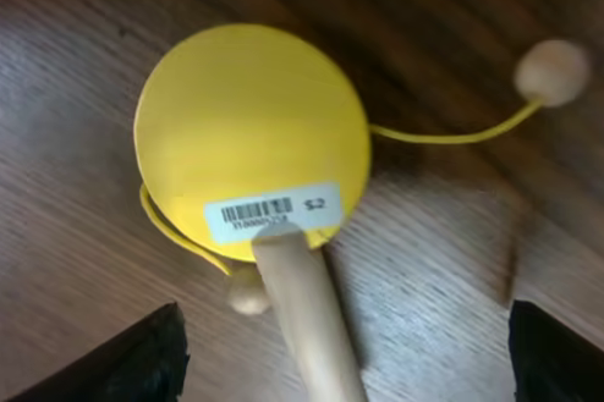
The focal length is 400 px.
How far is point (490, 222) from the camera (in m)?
0.097
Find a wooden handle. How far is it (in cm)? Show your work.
Pixel: (292, 266)
Edges: (283, 330), (339, 310)
Span in pixels = sqrt((339 - 283)**2 + (330 - 310)**2) = 59 px
Real span ~ 1.4 cm
Distance from the camera = focal length * real span / span in pixels = 400 * 1.4 / 59 = 9.5 cm
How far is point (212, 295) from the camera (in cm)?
11.0
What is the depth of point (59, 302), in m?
0.115
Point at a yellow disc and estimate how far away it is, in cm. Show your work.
Pixel: (251, 133)
Edges: (140, 165), (363, 114)
Span in pixels = sqrt((363 - 140)**2 + (165 - 114)**2) = 229 px
Real span ~ 4.9 cm
Distance from the camera = focal length * real span / span in pixels = 400 * 4.9 / 229 = 8.6 cm
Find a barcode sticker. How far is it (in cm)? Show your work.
Pixel: (306, 205)
Edges: (208, 224), (341, 202)
Span in pixels = sqrt((341 - 208)**2 + (224 - 202)**2) = 135 px
Real span ~ 3.0 cm
Distance from the camera = focal length * real span / span in pixels = 400 * 3.0 / 135 = 8.9 cm
